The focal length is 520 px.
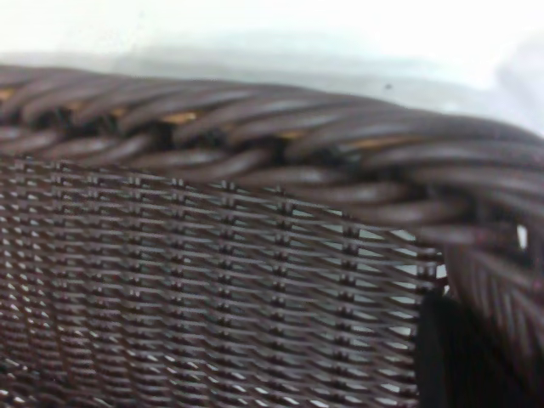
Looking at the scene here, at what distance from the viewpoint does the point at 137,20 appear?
0.238 m

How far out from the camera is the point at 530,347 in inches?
4.28

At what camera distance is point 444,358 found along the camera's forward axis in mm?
97

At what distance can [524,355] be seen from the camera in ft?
0.365

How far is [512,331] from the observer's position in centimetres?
11.6
